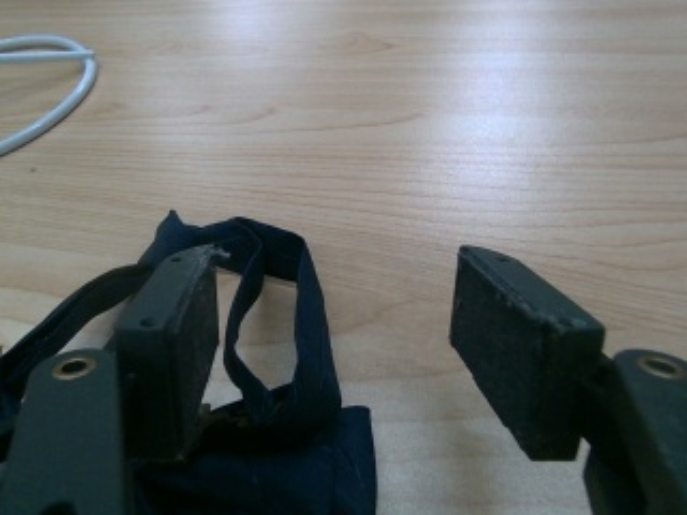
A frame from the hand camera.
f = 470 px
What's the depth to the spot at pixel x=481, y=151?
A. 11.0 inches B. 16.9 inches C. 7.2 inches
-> C
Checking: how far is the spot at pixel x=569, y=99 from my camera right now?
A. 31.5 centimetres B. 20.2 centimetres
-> B
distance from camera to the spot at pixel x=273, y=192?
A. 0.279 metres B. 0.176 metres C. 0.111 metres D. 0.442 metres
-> B
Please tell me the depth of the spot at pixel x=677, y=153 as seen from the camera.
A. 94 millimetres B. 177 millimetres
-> B
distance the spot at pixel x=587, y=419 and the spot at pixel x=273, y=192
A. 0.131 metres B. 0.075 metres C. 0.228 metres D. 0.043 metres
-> A
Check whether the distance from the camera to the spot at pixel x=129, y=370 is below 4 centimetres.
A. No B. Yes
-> A
